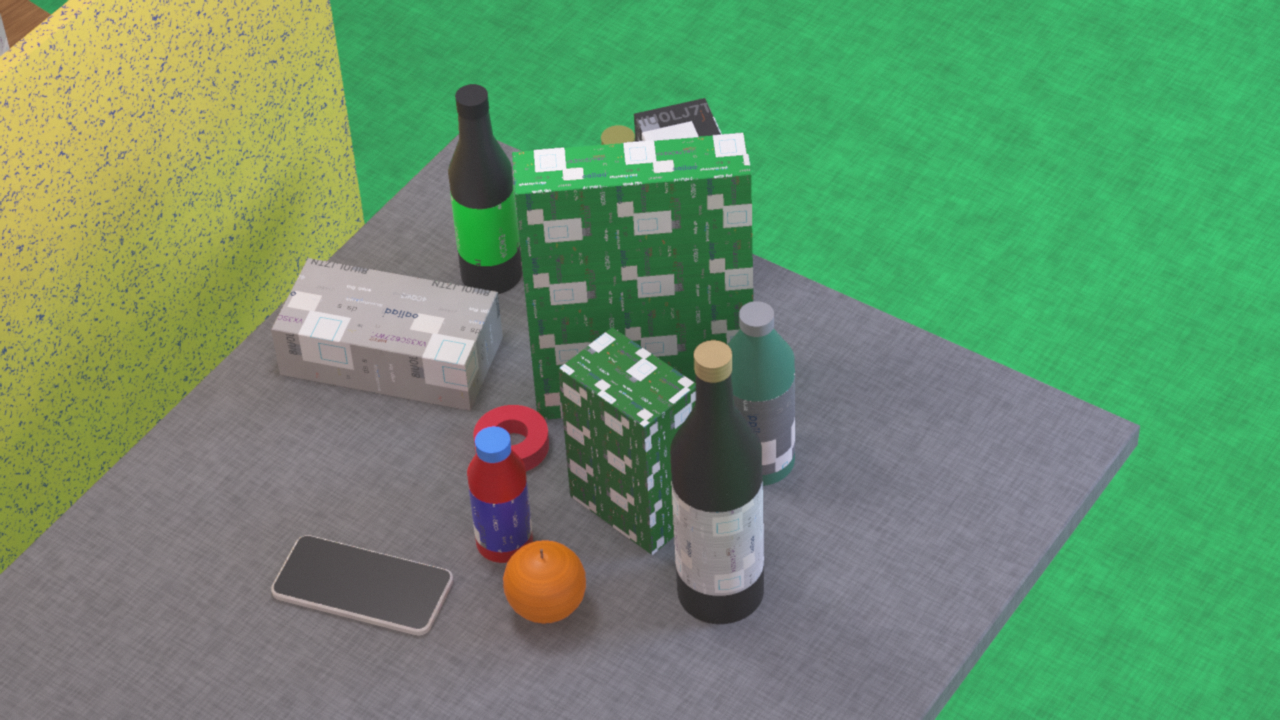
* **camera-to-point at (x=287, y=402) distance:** 267 cm
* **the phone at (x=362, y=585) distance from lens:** 250 cm
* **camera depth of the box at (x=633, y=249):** 249 cm
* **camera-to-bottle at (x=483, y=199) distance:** 266 cm
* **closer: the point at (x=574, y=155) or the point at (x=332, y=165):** the point at (x=574, y=155)
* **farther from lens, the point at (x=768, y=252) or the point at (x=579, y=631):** the point at (x=768, y=252)
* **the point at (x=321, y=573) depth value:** 252 cm
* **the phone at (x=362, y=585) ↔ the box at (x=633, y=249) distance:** 38 cm
